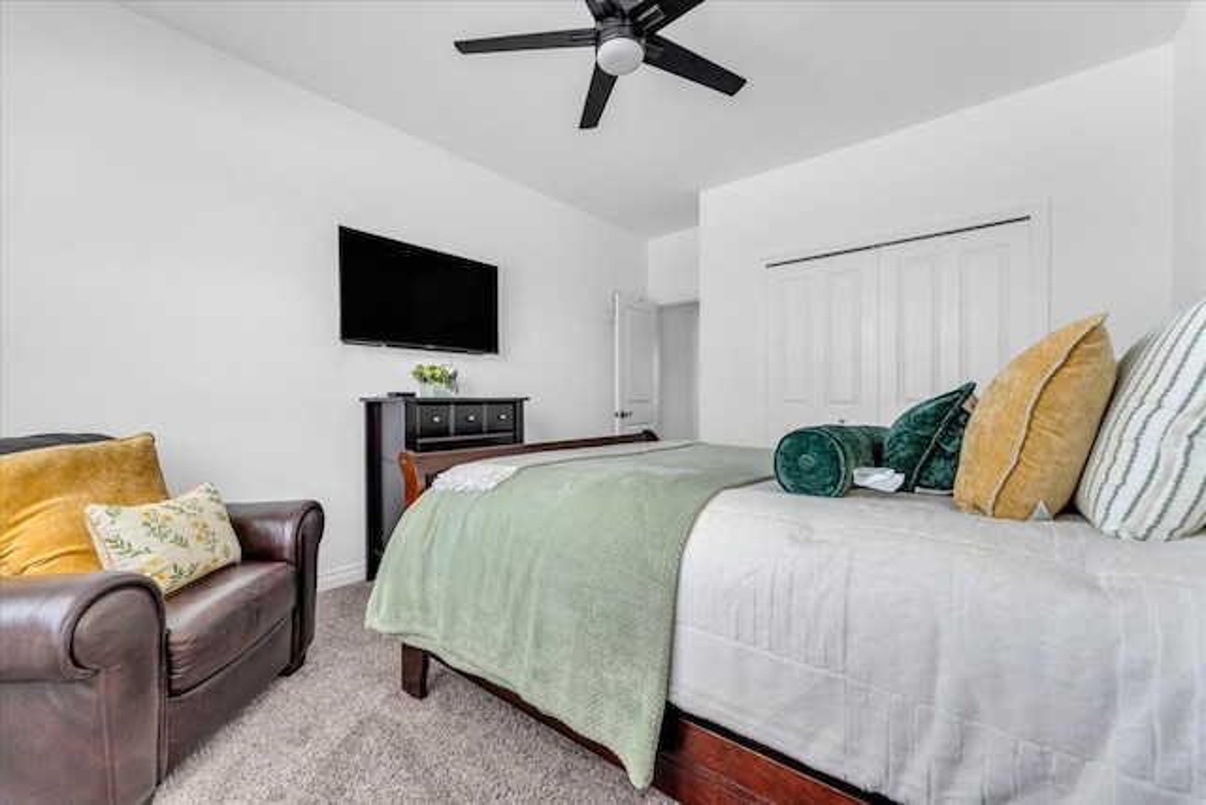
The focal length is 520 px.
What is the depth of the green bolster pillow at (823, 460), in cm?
131.2
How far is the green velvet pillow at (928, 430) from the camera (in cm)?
137.3
